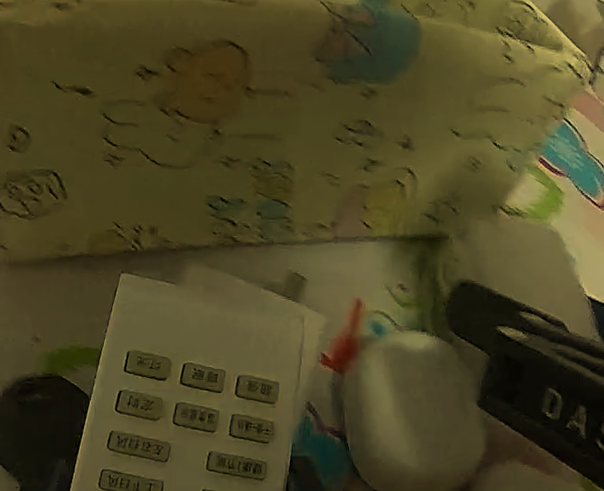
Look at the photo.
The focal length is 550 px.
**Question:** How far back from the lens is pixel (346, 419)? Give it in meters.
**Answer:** 0.166 metres

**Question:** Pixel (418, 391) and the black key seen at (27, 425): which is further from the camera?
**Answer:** pixel (418, 391)

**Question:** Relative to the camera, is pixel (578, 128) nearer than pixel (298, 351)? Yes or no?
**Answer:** no

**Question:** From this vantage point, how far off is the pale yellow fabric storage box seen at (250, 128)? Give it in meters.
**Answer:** 0.141 metres

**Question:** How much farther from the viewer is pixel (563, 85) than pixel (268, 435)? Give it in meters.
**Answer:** 0.055 metres

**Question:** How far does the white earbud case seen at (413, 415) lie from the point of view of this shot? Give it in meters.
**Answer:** 0.162 metres

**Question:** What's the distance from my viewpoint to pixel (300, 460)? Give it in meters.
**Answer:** 0.111 metres

